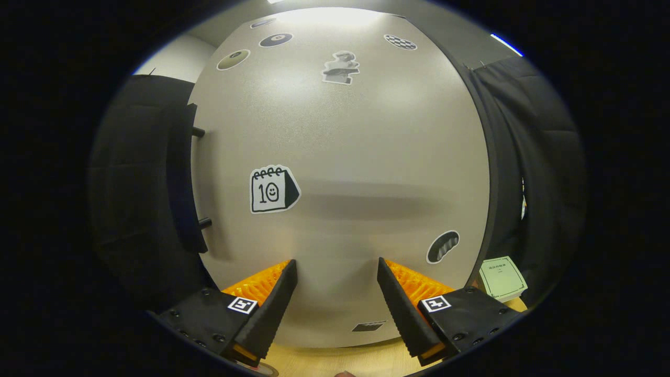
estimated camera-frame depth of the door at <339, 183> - 14.1 centimetres
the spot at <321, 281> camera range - 15.1 centimetres
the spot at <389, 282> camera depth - 11.0 centimetres
